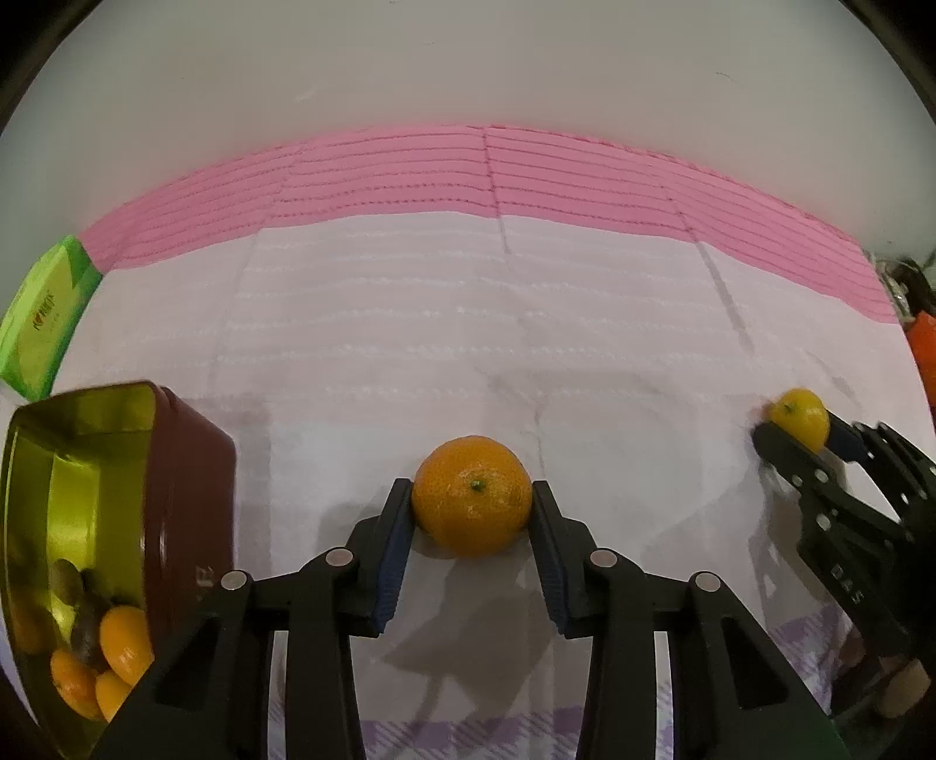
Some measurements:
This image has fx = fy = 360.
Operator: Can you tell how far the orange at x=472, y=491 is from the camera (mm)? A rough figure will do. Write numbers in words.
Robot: ninety-four millimetres
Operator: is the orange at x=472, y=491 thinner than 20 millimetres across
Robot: no
